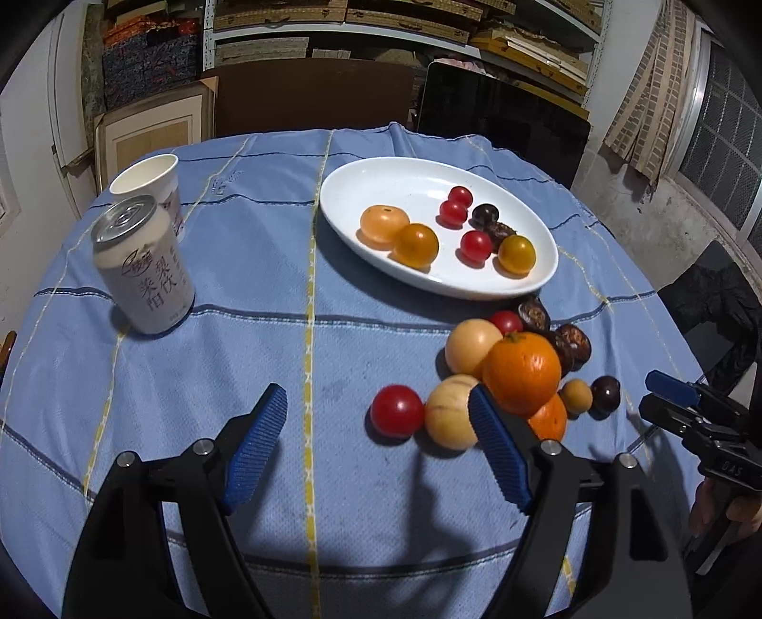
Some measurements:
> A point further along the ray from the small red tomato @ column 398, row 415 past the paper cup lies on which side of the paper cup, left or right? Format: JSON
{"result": "left"}
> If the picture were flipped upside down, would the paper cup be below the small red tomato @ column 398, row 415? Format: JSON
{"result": "yes"}
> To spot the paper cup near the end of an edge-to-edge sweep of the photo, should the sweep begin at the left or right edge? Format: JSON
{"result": "right"}
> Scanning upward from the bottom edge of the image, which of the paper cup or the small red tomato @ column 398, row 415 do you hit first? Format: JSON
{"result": "the small red tomato"}
